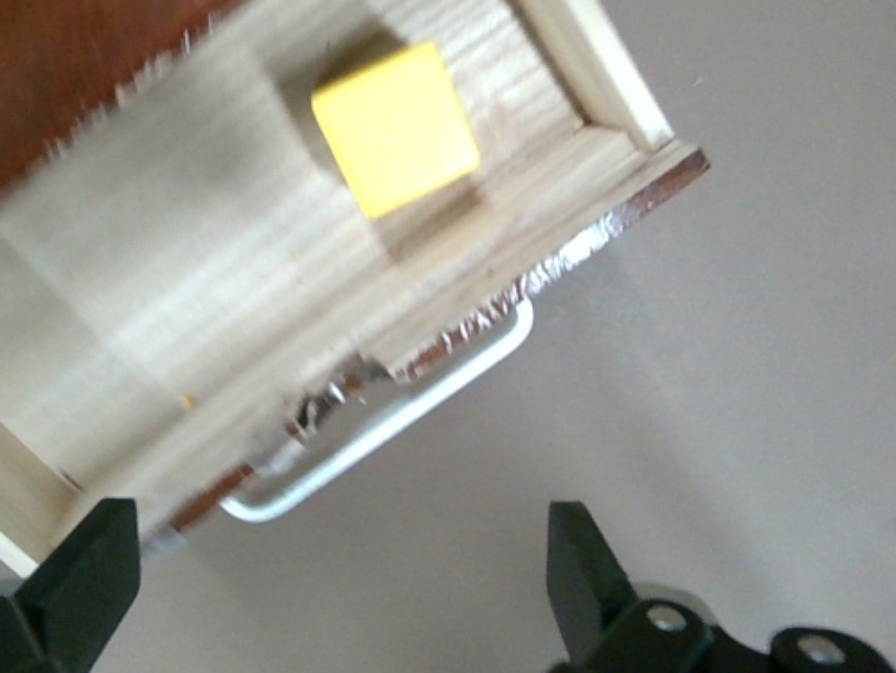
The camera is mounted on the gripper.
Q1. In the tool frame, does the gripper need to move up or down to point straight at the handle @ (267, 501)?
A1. Shift down.

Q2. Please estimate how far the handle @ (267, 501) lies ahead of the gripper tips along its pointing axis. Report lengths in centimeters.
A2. About 16.9 cm.

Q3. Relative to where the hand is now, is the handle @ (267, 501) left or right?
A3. Left for the handle @ (267, 501).

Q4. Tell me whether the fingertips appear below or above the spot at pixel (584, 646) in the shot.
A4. In the shot, the fingertips are above the spot at pixel (584, 646).

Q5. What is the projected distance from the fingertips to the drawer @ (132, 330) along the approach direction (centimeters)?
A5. Approx. 15.4 cm.

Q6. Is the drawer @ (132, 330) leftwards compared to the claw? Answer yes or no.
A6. yes

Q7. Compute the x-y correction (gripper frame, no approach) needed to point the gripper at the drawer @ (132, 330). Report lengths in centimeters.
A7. Move 10.6 cm to the left and 2.3 cm up.

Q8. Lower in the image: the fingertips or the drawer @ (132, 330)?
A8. In the image, the fingertips appear lower than the drawer @ (132, 330).

